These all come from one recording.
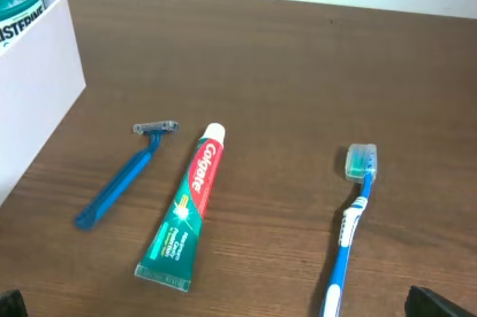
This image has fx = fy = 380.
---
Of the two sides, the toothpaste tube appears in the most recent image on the left.
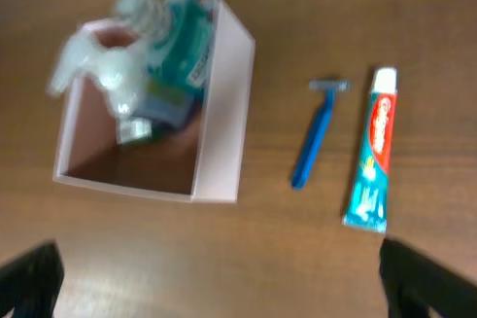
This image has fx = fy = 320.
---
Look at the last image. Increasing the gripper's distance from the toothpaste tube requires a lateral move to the left.
